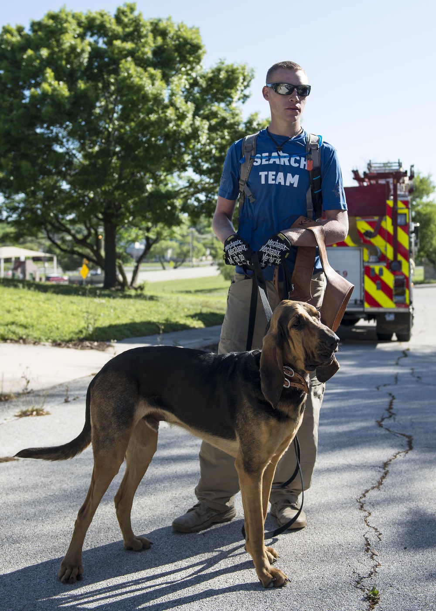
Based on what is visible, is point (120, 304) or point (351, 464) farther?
point (120, 304)

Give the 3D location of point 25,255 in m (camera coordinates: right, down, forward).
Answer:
(-13.06, -3.36, 38.62)

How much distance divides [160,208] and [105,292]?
3.22 metres

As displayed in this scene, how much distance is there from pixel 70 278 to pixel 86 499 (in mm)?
40698

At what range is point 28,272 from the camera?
4181 centimetres

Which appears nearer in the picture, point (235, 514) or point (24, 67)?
point (235, 514)

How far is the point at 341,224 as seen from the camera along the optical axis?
3.31 metres

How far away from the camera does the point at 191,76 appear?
1980cm

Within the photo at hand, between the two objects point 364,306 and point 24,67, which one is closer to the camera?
point 364,306

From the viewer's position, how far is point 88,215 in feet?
64.0

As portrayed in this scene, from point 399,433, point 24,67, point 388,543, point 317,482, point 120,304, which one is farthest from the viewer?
point 24,67

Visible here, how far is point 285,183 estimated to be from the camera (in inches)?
132

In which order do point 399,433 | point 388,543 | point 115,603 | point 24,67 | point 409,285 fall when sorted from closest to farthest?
point 115,603, point 388,543, point 399,433, point 409,285, point 24,67

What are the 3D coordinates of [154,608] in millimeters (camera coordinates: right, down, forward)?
(-287, 1360, 2553)

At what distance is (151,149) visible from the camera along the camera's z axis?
1766cm

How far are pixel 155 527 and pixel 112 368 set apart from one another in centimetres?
111

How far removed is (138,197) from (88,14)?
7.15 m

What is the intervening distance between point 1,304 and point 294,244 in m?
9.89

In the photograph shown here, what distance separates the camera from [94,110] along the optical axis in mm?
18406

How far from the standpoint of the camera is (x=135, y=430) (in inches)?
129

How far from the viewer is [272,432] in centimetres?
276

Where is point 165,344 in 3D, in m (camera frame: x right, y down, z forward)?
(-0.94, 0.70, 10.23)

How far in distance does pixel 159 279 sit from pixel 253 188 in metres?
47.1
